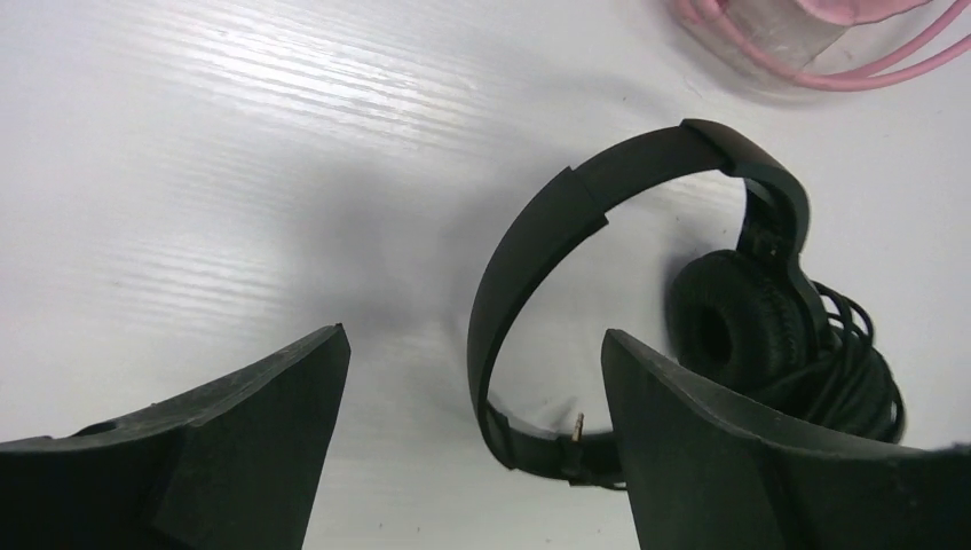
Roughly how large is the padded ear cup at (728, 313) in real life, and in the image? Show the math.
Real size ≈ 5.6 cm
Endpoints: (701, 258), (764, 384)
Size in the image = √((764 − 701)² + (384 − 258)²) = 141 px
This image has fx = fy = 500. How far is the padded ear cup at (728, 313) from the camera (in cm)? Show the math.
Distance from the camera = focal length × real size ÷ size in the image = 500 × 5.6 ÷ 141 = 19.9 cm
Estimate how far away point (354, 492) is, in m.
0.224
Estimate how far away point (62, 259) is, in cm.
17.4
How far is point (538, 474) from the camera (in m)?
0.223
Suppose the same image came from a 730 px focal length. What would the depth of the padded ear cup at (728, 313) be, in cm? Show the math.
Distance from the camera = focal length × real size ÷ size in the image = 730 × 5.6 ÷ 141 = 29.0 cm
